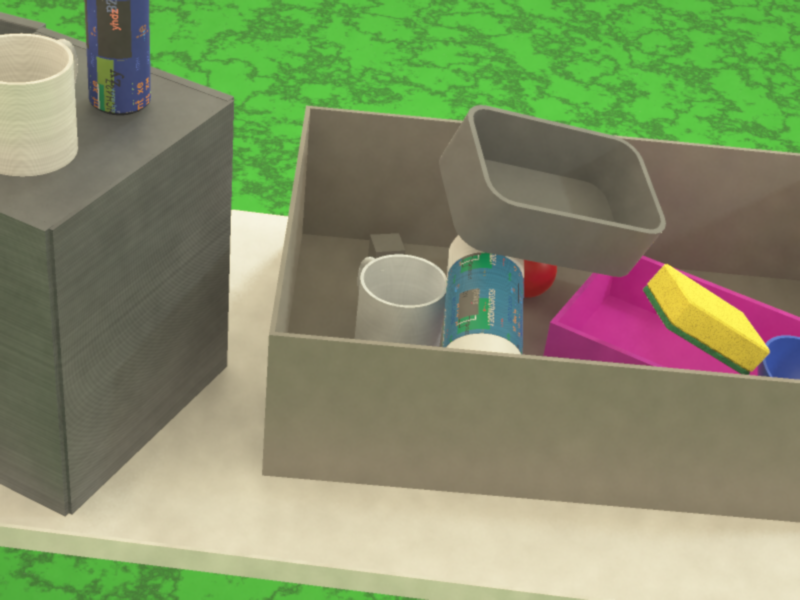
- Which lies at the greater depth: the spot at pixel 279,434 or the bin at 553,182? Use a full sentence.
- In this photo, of the spot at pixel 279,434 and the bin at 553,182, the more distant one is the bin at 553,182.
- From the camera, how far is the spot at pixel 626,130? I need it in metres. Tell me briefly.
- The spot at pixel 626,130 sits 3.21 m from the camera.
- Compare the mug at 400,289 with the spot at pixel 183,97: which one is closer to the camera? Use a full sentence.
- Between the spot at pixel 183,97 and the mug at 400,289, the nearer to the camera turns out to be the spot at pixel 183,97.
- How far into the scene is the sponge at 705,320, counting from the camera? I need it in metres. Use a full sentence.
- The camera is separated from the sponge at 705,320 by 1.29 m.
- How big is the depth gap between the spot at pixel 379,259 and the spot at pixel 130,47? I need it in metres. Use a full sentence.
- The range offset of the spot at pixel 379,259 beyond the spot at pixel 130,47 is 0.26 m.
